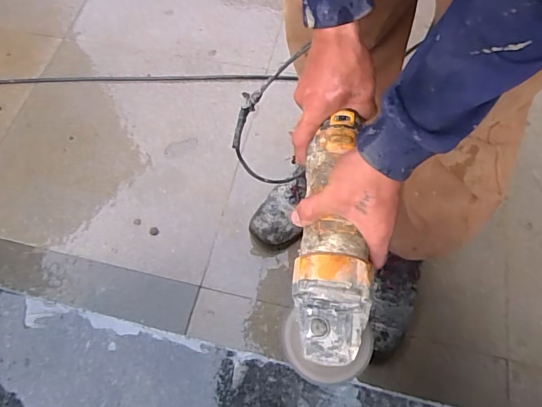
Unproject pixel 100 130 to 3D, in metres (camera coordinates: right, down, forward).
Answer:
(-0.428, -0.182, 1.071)

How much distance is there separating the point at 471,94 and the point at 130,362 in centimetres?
40.3

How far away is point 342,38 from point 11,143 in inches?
37.76

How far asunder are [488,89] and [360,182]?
4.79 inches

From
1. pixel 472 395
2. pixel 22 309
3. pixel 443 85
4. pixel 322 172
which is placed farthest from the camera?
pixel 472 395

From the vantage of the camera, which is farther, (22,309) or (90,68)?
(90,68)

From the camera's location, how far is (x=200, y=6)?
4.079 feet

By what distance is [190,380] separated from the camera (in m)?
0.44

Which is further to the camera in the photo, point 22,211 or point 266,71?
point 266,71

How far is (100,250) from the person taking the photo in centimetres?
93.2

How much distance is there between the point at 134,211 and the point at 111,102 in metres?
0.32

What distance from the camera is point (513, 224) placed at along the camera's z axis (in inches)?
36.86

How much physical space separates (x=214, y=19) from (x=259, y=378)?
106.2 cm

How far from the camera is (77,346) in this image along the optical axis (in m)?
0.46

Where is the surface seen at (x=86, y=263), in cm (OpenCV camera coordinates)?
(-39.2, 12.7, 91.3)

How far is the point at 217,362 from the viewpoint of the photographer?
44.5cm

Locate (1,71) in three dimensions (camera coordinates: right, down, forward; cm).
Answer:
(-73.2, -35.8, 114.6)

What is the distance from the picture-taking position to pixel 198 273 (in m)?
0.91

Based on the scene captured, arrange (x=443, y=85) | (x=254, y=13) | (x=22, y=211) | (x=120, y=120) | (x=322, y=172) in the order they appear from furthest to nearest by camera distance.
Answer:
1. (x=254, y=13)
2. (x=120, y=120)
3. (x=22, y=211)
4. (x=322, y=172)
5. (x=443, y=85)

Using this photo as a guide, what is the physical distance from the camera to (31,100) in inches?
43.91

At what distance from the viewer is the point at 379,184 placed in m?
0.38

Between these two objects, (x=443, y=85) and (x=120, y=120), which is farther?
(x=120, y=120)

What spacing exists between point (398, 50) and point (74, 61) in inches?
35.51
